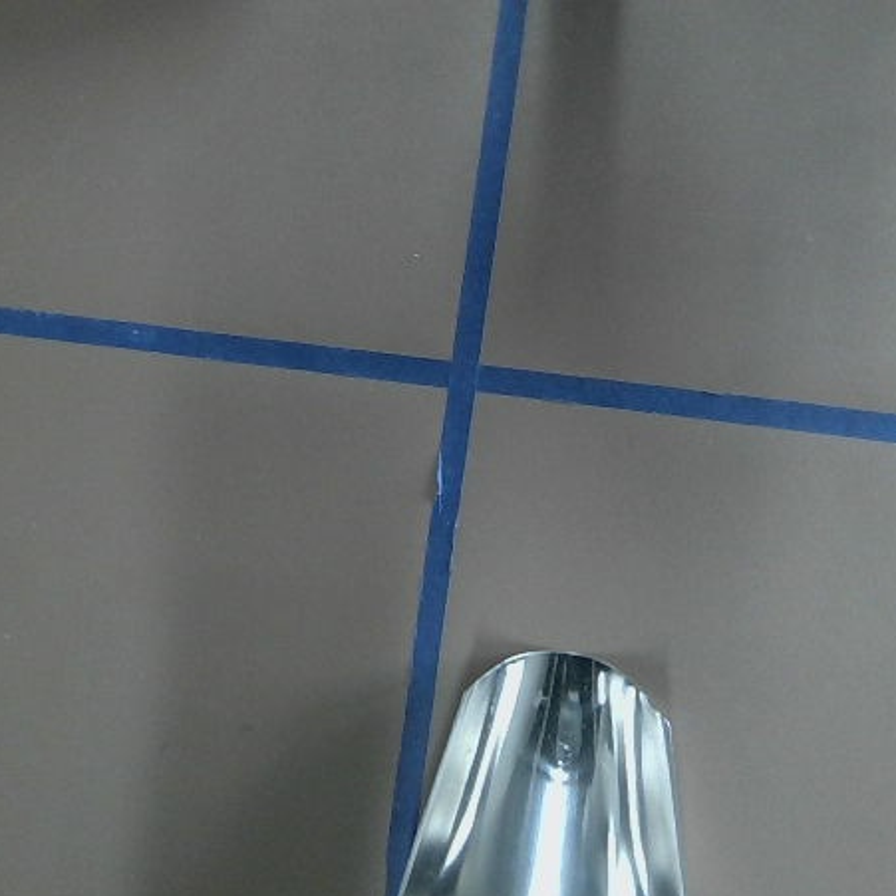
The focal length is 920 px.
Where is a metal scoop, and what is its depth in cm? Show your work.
Location: (547, 815)
Edges: (426, 802), (674, 802)
Span in the image = 674 − 426 = 248 px
Actual span ≈ 8.5 cm
Distance = focal length × actual span ÷ span in the image = 920 × 8.5 ÷ 248 = 31.5 cm
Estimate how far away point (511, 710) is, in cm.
32.1
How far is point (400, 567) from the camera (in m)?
0.334
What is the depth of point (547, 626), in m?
0.331
